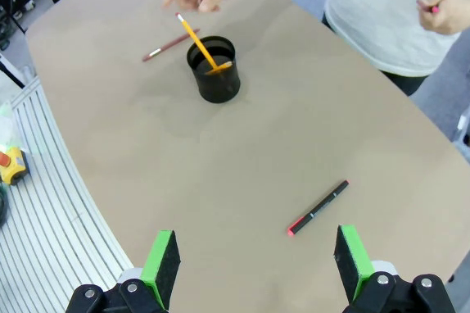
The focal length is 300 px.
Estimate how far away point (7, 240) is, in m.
0.607
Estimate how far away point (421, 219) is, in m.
0.461
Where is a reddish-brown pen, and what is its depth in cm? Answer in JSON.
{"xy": [160, 49], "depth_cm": 60.7}
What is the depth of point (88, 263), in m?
0.589
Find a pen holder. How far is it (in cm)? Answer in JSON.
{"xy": [218, 88], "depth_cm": 51.3}
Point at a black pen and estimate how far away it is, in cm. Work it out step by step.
Pixel: (327, 200)
Edges: (288, 233), (347, 181)
Apparent size = √((347 − 288)² + (233 − 181)²) = 79 px
Real size ≈ 13.2 cm
Distance from the camera = focal length × real size / apparent size = 300 × 13.2 / 79 = 50.1 cm
